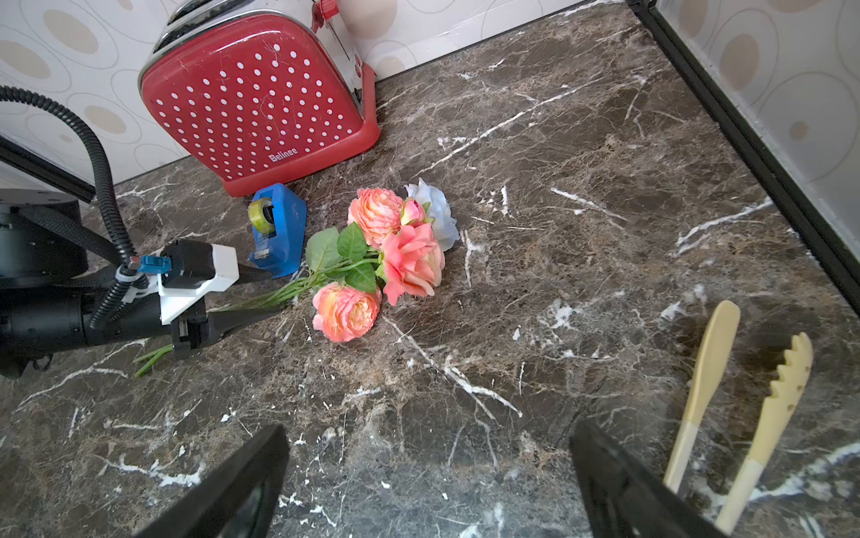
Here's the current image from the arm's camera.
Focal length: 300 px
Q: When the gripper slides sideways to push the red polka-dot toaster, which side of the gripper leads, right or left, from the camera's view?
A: Left
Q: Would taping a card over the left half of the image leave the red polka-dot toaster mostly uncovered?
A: No
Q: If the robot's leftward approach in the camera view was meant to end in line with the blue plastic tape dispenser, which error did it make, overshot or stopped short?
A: Stopped short
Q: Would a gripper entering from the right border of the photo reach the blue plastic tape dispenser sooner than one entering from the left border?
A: No
